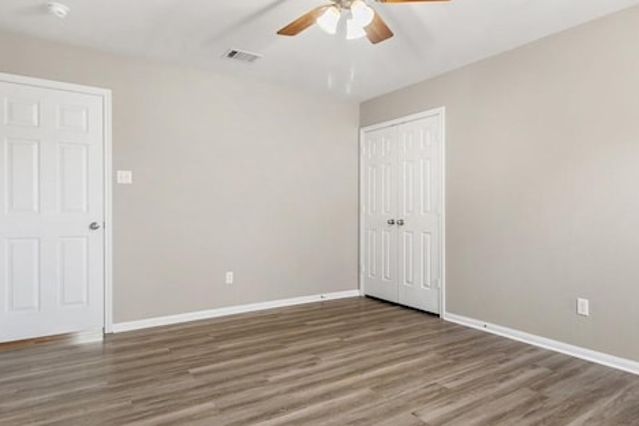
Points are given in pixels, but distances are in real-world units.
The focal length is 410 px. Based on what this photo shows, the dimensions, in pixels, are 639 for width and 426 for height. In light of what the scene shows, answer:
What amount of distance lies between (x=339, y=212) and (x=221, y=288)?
173 centimetres

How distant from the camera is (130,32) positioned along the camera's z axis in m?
3.32

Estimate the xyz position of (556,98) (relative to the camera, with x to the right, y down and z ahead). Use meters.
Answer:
(1.90, -0.91, 3.23)

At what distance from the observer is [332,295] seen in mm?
5057

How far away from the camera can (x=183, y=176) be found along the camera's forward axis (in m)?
4.11

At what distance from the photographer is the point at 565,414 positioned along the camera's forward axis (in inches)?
85.3

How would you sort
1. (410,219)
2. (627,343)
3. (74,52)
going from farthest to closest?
(410,219) > (74,52) > (627,343)

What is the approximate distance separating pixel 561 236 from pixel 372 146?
2.52m

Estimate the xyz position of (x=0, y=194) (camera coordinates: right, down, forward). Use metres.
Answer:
(-2.53, -0.14, 3.33)

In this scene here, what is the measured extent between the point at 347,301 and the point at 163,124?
9.31 feet

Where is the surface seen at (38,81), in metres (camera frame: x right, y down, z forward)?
(-2.32, -1.09, 3.47)

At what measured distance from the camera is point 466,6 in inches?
111

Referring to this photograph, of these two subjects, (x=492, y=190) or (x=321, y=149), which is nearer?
(x=492, y=190)

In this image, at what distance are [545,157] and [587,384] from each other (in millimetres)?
1738

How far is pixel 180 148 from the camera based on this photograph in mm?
4100

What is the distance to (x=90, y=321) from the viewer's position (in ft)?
12.0

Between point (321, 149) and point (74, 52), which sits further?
point (321, 149)

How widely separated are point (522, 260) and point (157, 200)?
3.40 m

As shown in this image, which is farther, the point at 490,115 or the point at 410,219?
the point at 410,219

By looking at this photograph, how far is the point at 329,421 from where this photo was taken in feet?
6.99

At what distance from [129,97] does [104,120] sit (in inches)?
12.4

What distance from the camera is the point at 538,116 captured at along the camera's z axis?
3363mm

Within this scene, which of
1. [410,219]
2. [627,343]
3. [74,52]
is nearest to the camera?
[627,343]
